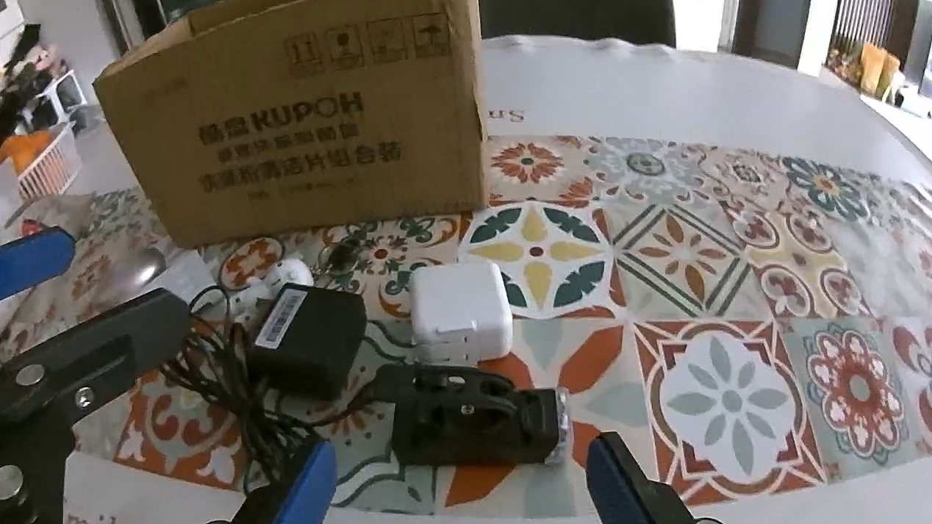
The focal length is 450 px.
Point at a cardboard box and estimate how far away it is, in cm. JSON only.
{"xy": [324, 98], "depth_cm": 20.8}
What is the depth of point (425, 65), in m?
0.196
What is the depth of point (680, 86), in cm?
40.7
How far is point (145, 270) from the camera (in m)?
0.254
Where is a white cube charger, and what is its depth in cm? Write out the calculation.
Pixel: (462, 320)
Edge pixels: (411, 317), (511, 310)
Span in pixels = sqrt((511 - 411)^2 + (317 - 310)^2) = 100 px
True span: about 4.3 cm
Depth = focal length * true span / span in pixels = 450 * 4.3 / 100 = 19.4 cm
